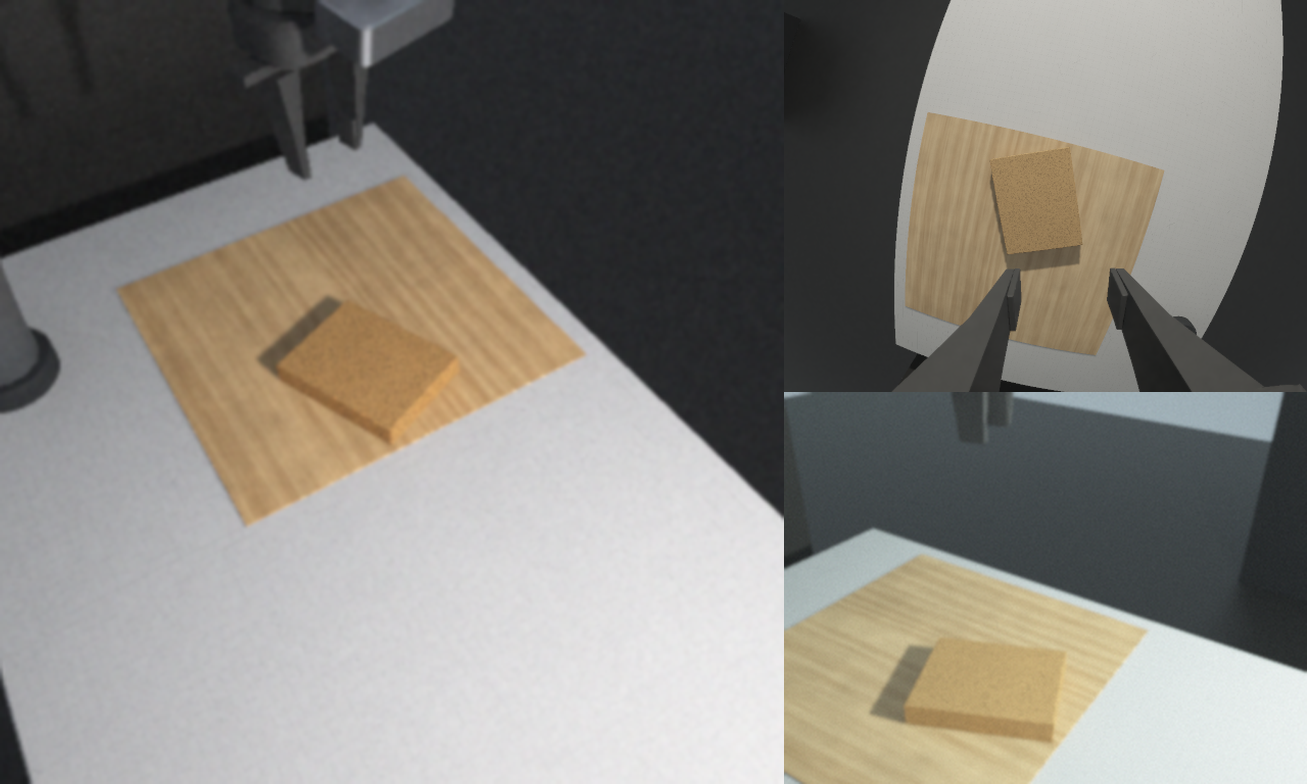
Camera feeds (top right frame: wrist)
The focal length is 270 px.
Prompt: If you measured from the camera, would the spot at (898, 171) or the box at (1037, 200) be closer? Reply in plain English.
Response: In the comparison between the spot at (898, 171) and the box at (1037, 200), the closer to the camera is the box at (1037, 200).

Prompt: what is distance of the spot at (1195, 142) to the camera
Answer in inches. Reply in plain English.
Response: The camera is separated from the spot at (1195, 142) by 13.3 in.

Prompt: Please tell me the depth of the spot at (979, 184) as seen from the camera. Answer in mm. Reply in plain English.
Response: The estimated depth of the spot at (979, 184) from the camera is 354 mm.

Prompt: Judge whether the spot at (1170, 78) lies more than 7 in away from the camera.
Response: yes

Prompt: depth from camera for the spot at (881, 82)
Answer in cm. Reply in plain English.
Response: The depth of the spot at (881, 82) is 117.3 cm.

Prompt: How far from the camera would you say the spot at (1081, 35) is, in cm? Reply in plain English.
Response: In camera coordinates, the spot at (1081, 35) has a depth of 31.8 cm.

